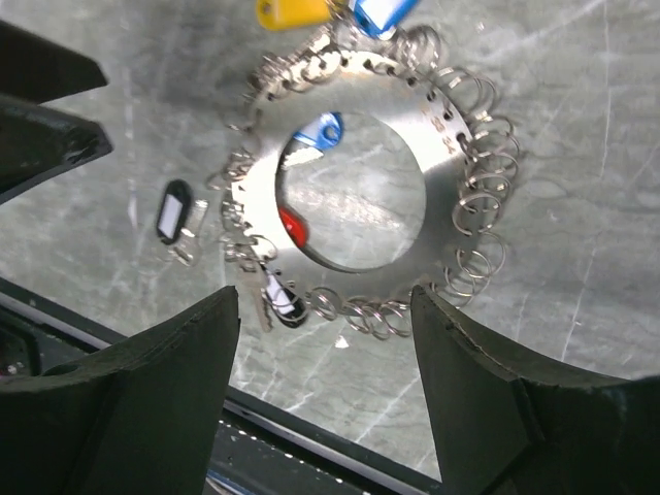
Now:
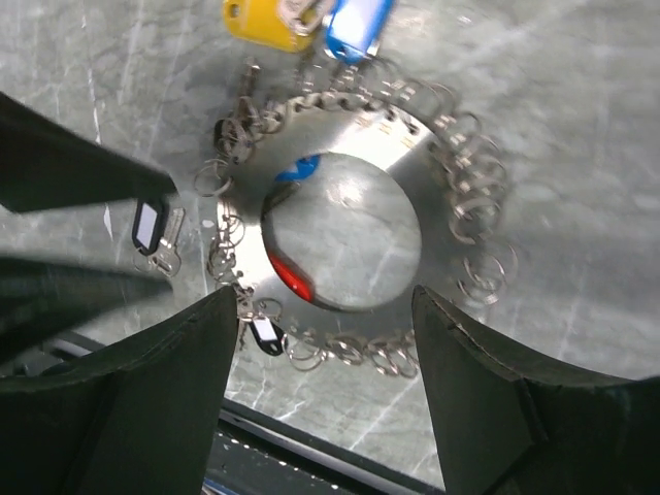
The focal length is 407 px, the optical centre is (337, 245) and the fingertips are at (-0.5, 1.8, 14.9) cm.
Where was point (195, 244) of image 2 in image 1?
[216, 235]
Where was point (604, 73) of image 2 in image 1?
[610, 77]
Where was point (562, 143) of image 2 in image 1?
[569, 142]
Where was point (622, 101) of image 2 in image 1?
[626, 103]
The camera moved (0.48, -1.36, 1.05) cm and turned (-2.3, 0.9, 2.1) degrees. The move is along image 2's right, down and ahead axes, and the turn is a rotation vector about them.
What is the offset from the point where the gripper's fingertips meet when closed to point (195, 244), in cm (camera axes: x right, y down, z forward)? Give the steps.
Same point in image 1: (216, 235)
Lens distortion: small
With the camera's turn undone = (216, 235) rotated by (2.3, -0.9, -2.1) degrees = (208, 223)
Shift in y = 223 - 244 = -21 px
Pixels from centre = 223 - 245 = -22 px
Depth = (focal length × move down - pixels from centre × move ahead) / shift = (407 × (-1.36) - (-22) × 1.05) / (-21) = (-553.52 - (-23.1)) / (-21) = -530.42 / (-21) = 25.3 cm
Right of the camera = (x - centre x) × depth / focal length = (195 - 337) × 25.3 / 407 = -8.8 cm
Down from the camera = (y - centre y) × depth / focal length = (244 - 245) × 25.3 / 407 = -0.1 cm
Offset = (right, down, depth) - fingertips = (-8.8, -0.1, 25.3) - (-0.5, 1.8, 14.9) = (-8.3, -1.9, 10.4) cm
If I closed now, would that point be between the fingertips? no
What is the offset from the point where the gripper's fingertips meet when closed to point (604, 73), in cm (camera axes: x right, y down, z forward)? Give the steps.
Same point in image 1: (610, 77)
Lens distortion: small
With the camera's turn undone = (610, 77) rotated by (2.3, -0.9, -2.1) degrees = (599, 49)
Shift in y = 49 - 73 = -24 px
Pixels from centre = 49 - 245 = -196 px
Depth = (focal length × move down - pixels from centre × move ahead) / shift = (407 × (-1.36) - (-196) × 1.05) / (-24) = (-553.52 - (-205.8)) / (-24) = -347.72 / (-24) = 14.5 cm
Right of the camera ≈ 9.7 cm
Down from the camera ≈ -6.2 cm
Offset = (right, down, depth) - fingertips = (9.7, -6.2, 14.5) - (-0.5, 1.8, 14.9) = (10.2, -8.0, -0.4) cm
If I closed now, would that point be between the fingertips? no
